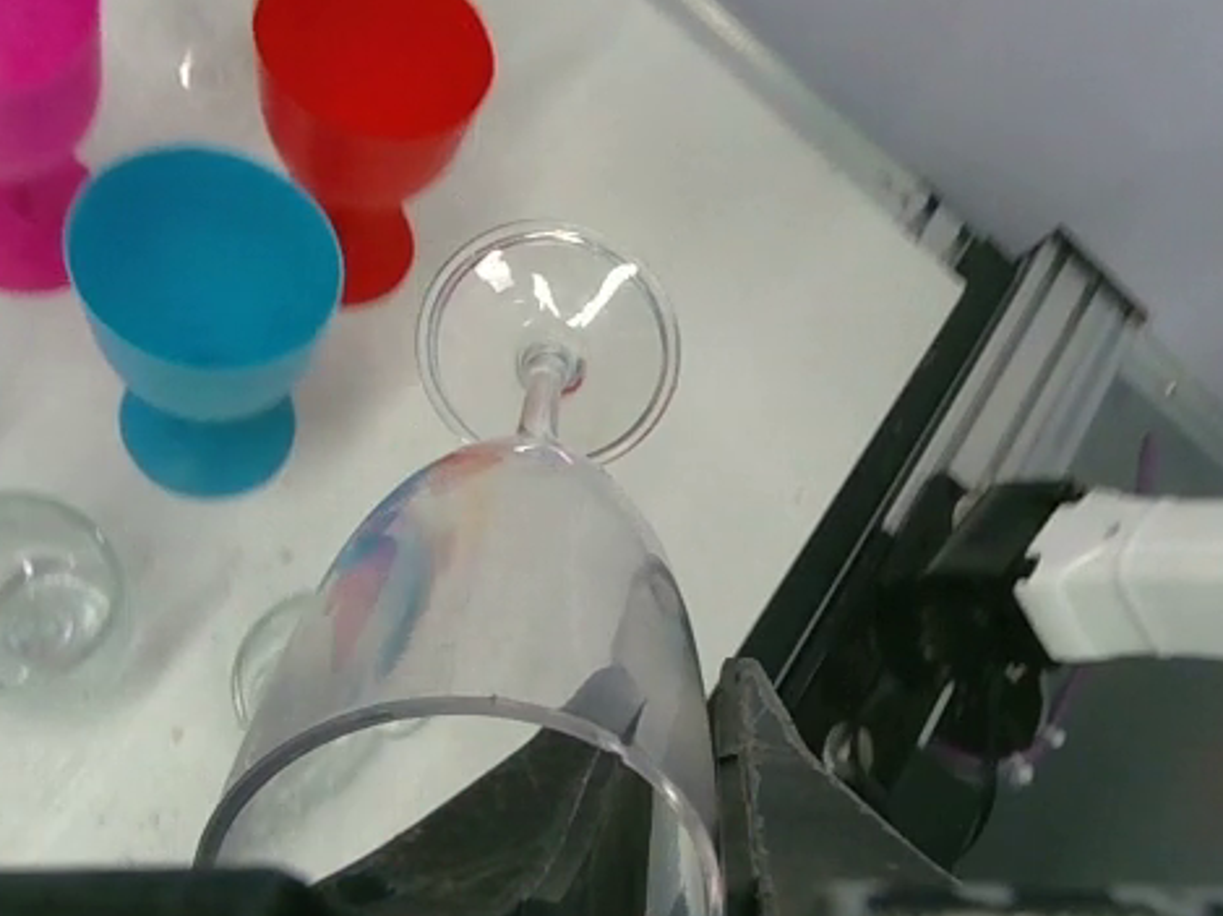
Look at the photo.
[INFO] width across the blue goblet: 8 cm
